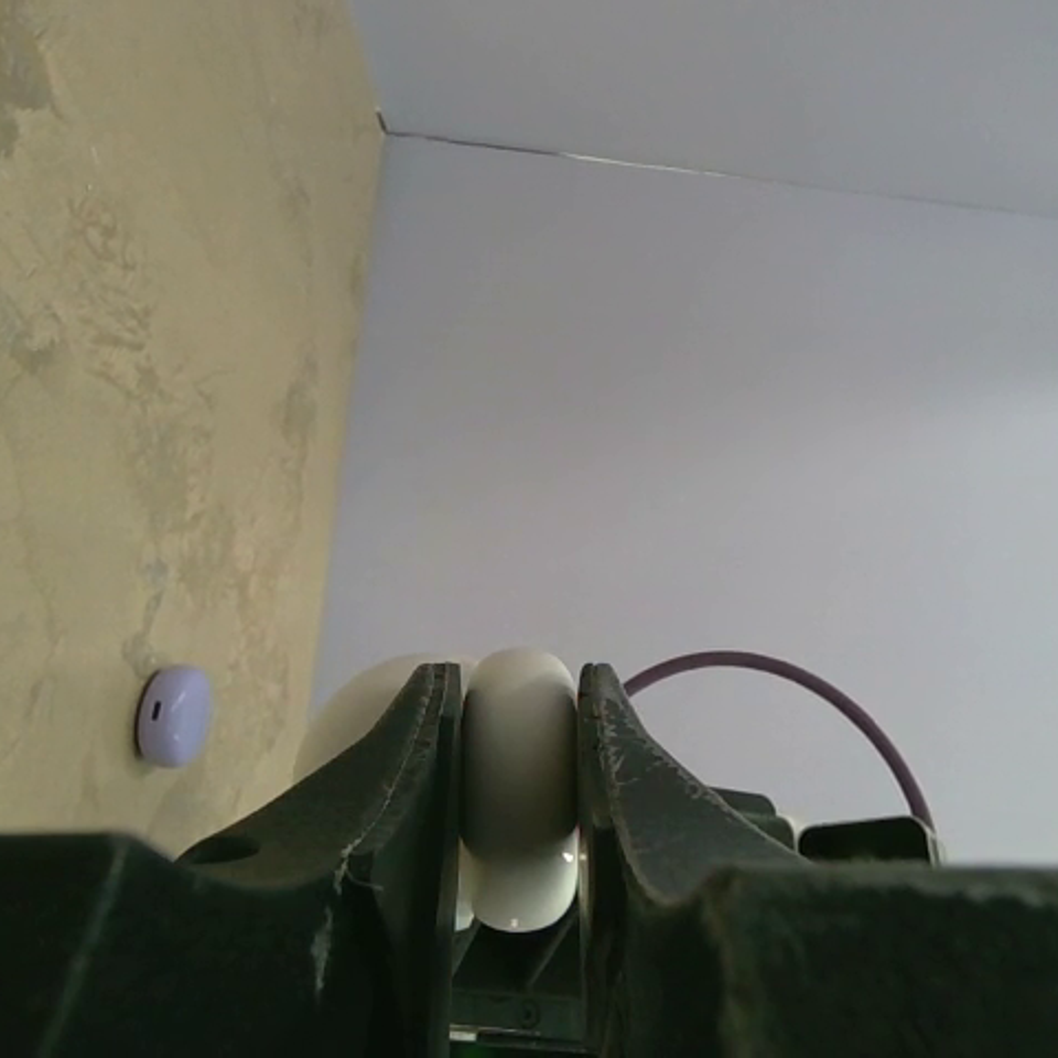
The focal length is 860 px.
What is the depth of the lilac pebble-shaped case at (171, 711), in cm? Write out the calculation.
Physical size ≈ 4.8 cm
Opposite edges: (171, 666), (171, 768)
Size in pixels = 768 − 666 = 102 px
Distance = focal length × physical size / size in pixels = 860 × 4.8 / 102 = 40.5 cm
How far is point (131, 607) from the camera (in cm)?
38.0
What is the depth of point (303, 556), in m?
0.67
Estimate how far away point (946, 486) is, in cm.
83.3
